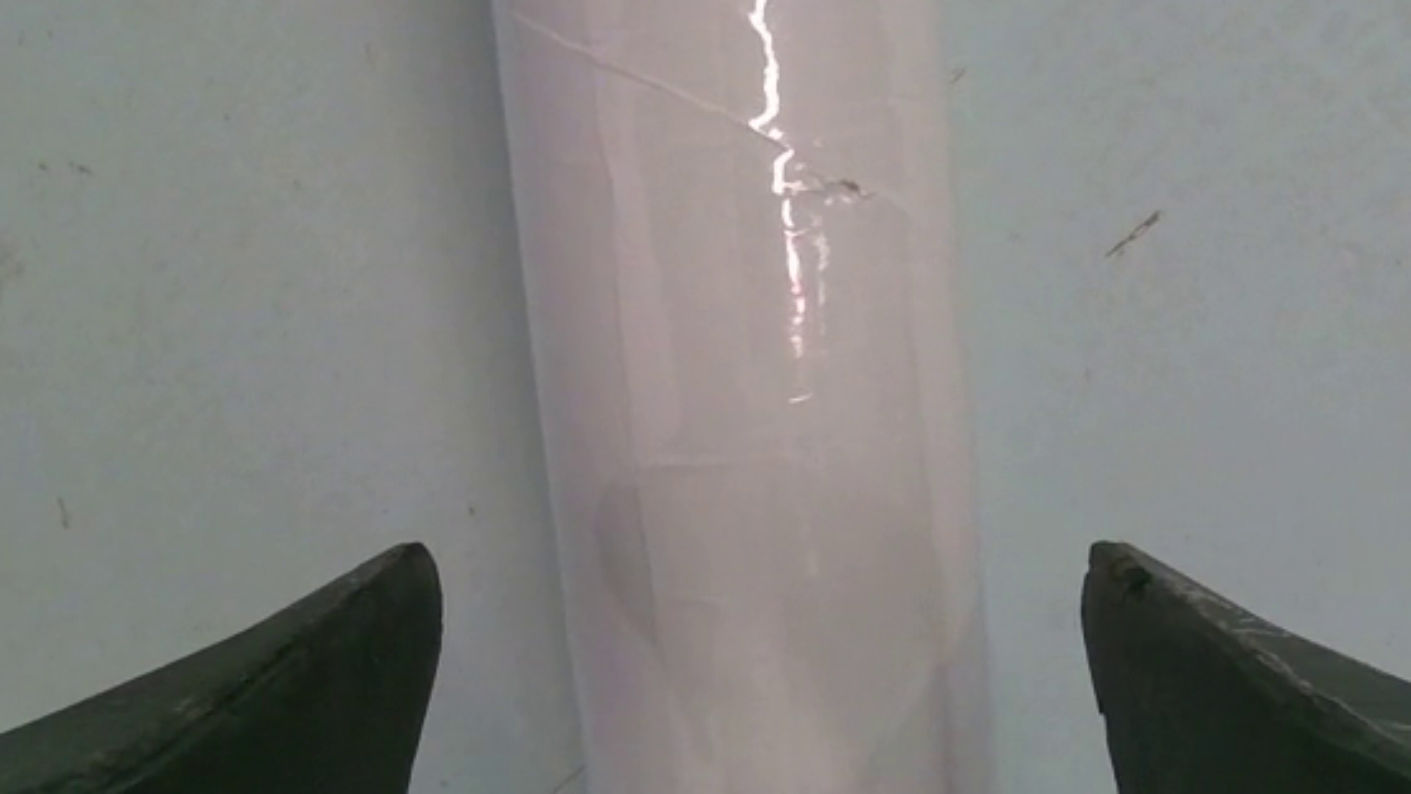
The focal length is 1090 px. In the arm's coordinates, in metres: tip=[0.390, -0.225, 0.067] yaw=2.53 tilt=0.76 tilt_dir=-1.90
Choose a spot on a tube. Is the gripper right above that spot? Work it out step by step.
Tube: at (747, 407)
Where the gripper would land: (766, 561)
Error right in the image ~ -0.001 m
Error up in the image ~ 0.022 m
Image right, in the arm's axes = (cos(yaw), sin(yaw)) = (cos(2.53), sin(2.53)) = (-0.819, 0.574)
Image up, in the arm's axes = (-sin(yaw), cos(yaw)) = (-0.574, -0.819)
Move = error right * image right + error up * image up = -0.001 * (-0.819, 0.574) + 0.022 * (-0.574, -0.819) = (-0.012, -0.019) m
Target = tip + move = (0.390, -0.225) + (-0.012, -0.019) = (0.378, -0.244) m
Length of the move = sqrt((-0.012)**2 + (-0.019)**2) = 0.022 m
Lined up (within 0.02 m)? 0.022 >= 0.02, so no
